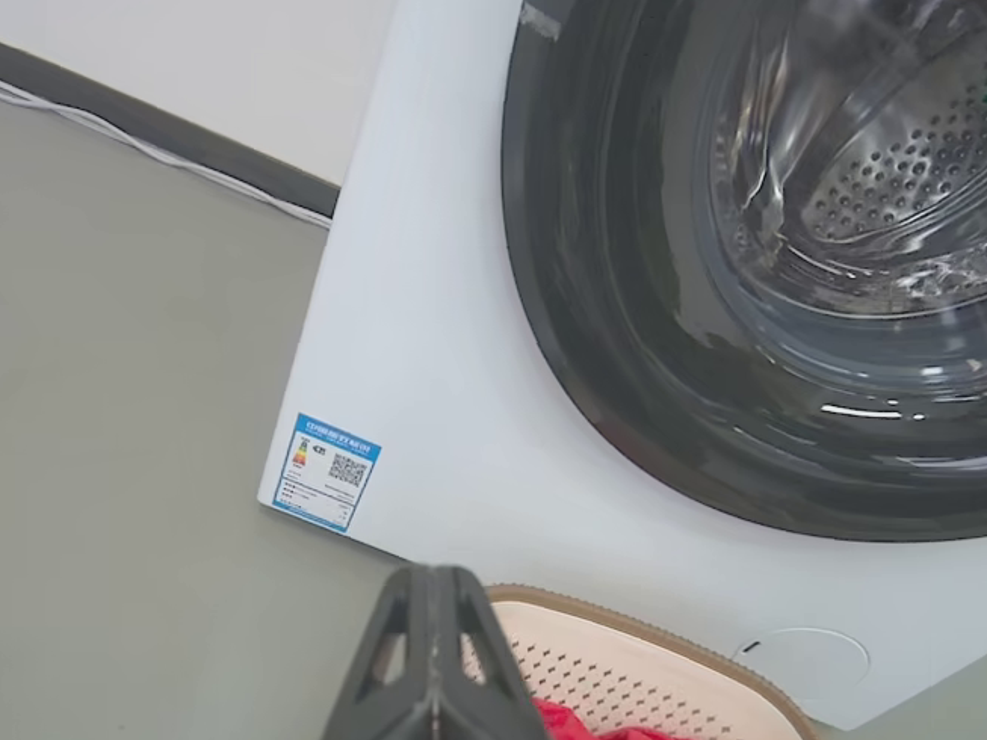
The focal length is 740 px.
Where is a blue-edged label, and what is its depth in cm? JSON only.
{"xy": [330, 456], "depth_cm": 58.6}
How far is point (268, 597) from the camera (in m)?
0.606
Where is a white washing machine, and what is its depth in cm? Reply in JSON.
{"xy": [866, 271], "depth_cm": 44.4}
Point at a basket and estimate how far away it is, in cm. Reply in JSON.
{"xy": [605, 663], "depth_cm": 55.4}
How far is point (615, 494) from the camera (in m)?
0.555
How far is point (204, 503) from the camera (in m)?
0.647
